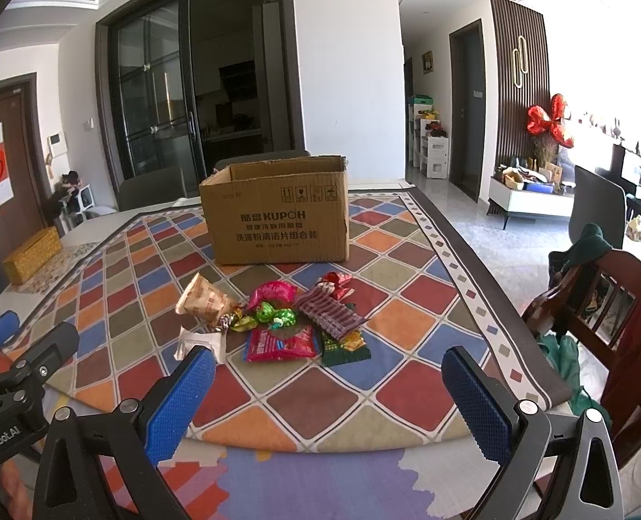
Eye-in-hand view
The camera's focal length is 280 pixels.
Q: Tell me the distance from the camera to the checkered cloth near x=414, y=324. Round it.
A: 32 cm
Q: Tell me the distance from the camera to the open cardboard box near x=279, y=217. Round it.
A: 41 cm
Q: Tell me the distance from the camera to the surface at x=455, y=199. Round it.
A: 276 cm
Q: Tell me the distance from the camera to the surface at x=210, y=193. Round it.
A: 40 cm
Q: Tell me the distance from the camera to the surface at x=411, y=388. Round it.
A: 24 cm
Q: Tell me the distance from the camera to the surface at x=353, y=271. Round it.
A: 43 cm
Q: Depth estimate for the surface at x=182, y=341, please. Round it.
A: 28 cm
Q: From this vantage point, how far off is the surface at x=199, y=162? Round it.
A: 168 cm
